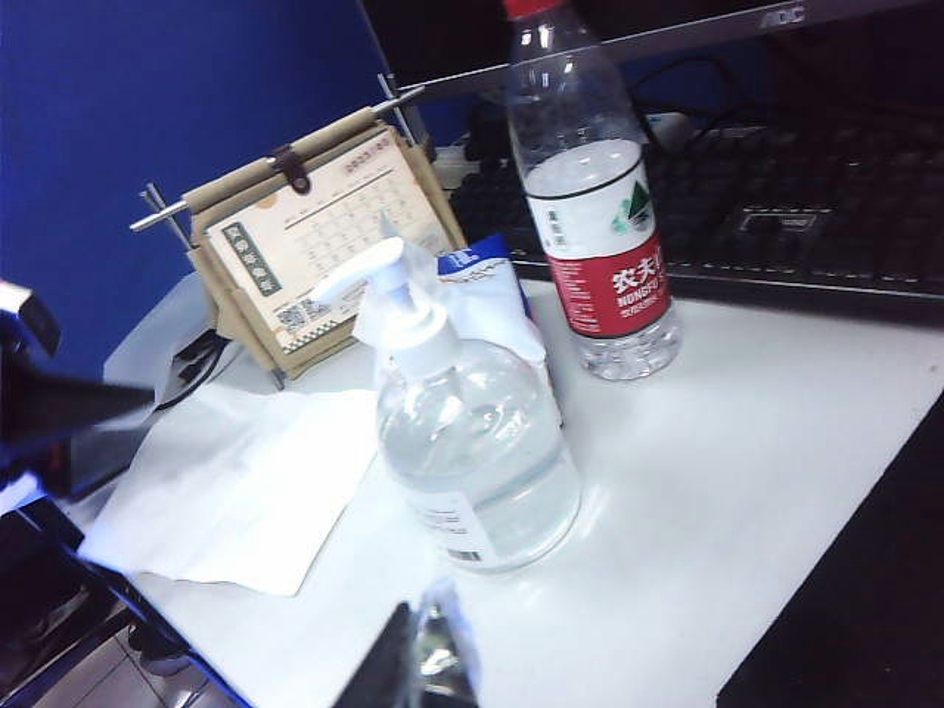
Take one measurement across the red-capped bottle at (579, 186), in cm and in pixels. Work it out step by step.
Physical size ≈ 5.9 cm
Edges: (528, 199), (643, 172)
Apparent size = √((643 − 528)² + (199 − 172)²) = 118 px
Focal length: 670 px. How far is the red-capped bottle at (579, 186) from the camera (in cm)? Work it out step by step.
Depth = focal length × physical size ÷ apparent size = 670 × 5.9 ÷ 118 = 33.5 cm
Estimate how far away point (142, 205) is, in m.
0.662
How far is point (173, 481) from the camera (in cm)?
49.3
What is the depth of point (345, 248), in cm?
54.2
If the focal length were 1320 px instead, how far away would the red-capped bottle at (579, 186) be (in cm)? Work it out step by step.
Depth = focal length × physical size ÷ apparent size = 1320 × 5.9 ÷ 118 = 66.0 cm
